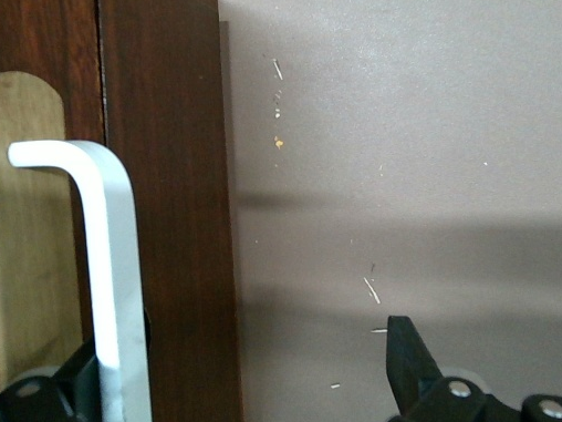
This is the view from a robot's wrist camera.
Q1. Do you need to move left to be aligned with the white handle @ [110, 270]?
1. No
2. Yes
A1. 2

